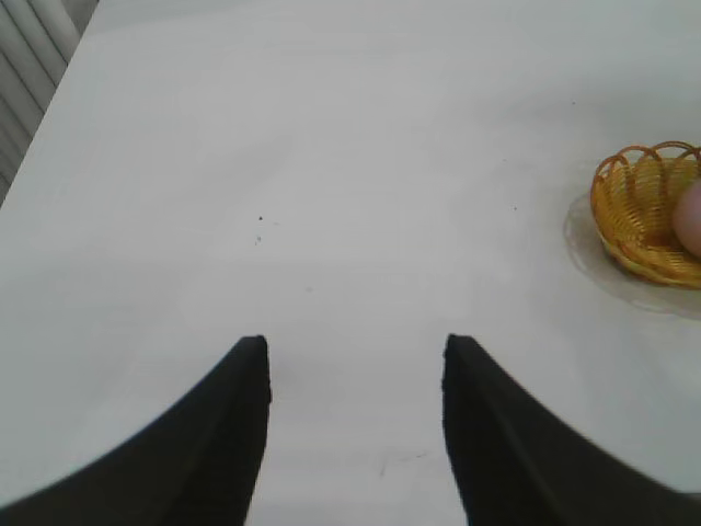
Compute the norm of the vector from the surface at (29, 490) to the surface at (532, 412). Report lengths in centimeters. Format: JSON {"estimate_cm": 33.5}
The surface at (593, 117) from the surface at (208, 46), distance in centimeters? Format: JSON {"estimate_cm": 37.3}
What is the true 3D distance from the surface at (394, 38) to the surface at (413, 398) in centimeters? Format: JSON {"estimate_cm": 37.8}
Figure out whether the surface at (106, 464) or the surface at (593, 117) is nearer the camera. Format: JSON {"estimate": "surface at (106, 464)"}
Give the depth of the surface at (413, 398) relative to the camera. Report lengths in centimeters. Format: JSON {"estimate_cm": 35.6}
